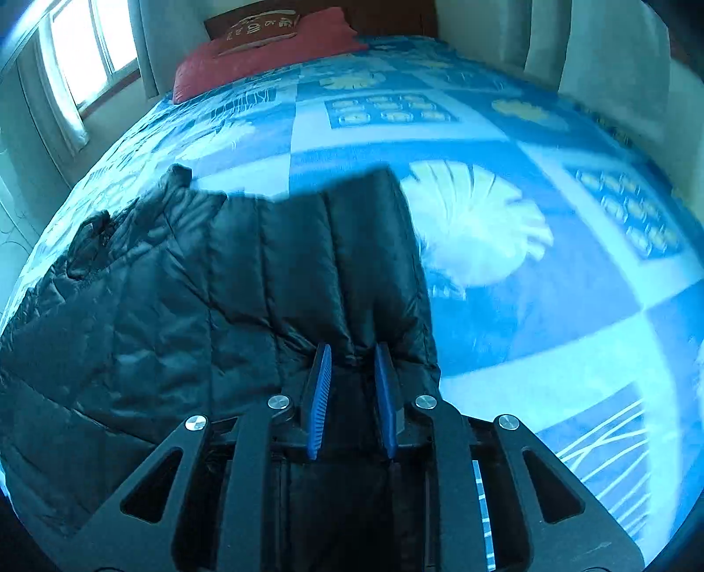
- How much deeper does the point at 187,178 sit in the image than the jacket at 198,286? I need it in millimetres. Digits only.
= 96
- delta depth the point at 357,97 vs the point at 338,273? I need it in millimetres. Digits only.
= 214
- Say which is more distant from the camera: the point at 547,279 or the point at 534,441.
= point at 547,279
